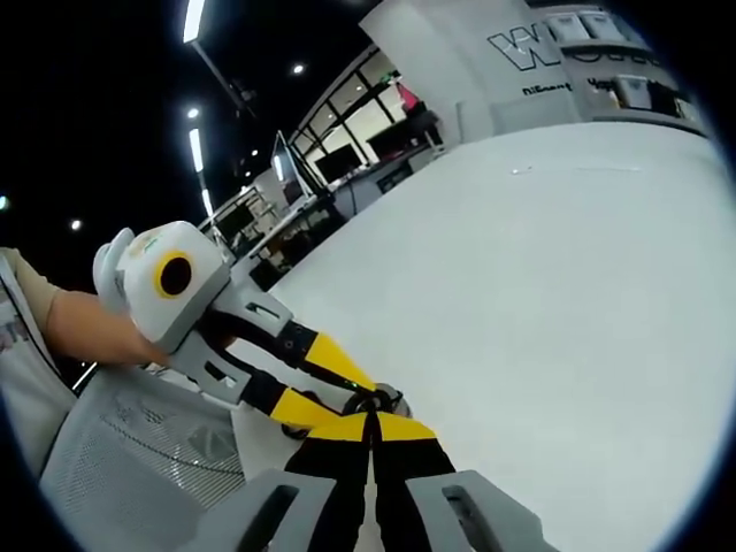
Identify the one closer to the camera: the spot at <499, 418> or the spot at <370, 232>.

the spot at <499, 418>

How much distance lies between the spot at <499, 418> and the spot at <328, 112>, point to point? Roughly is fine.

4039 millimetres

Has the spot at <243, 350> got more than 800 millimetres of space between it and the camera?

no

